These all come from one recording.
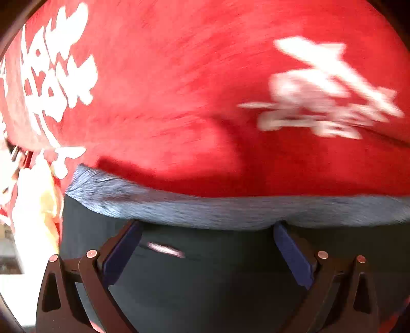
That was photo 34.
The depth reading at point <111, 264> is 68 millimeters.
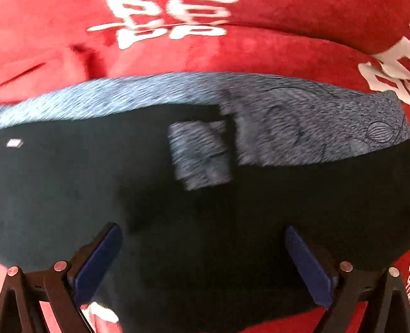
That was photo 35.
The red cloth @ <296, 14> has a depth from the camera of 123 millimeters.
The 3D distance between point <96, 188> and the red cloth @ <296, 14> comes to 225 millimeters.
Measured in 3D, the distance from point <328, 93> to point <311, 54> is 47 millimeters.
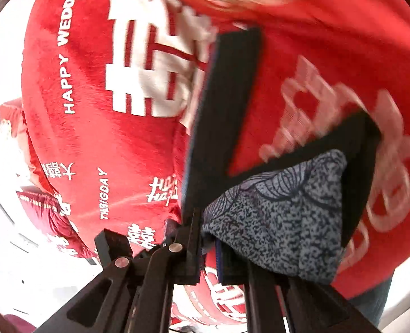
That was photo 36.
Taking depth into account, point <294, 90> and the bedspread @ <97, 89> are 416 millimeters apart.
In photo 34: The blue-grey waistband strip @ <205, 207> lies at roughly 122 millimeters from the camera.
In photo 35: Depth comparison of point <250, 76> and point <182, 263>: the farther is point <250, 76>.
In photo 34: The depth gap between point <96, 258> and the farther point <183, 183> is 93 millimeters.
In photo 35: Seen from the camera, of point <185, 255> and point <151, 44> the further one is point <151, 44>.
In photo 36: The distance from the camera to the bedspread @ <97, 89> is 338 millimeters.
